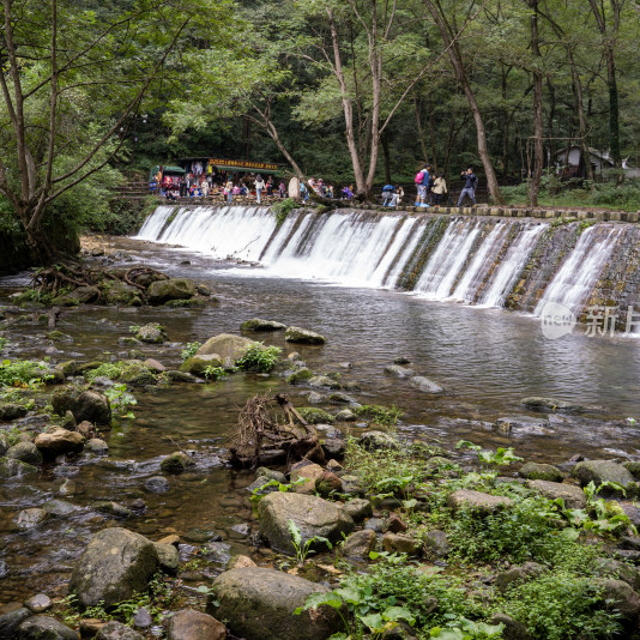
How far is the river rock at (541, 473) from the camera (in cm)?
513.7
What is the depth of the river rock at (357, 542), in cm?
402.0
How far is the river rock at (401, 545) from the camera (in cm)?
393.8
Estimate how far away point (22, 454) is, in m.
5.234
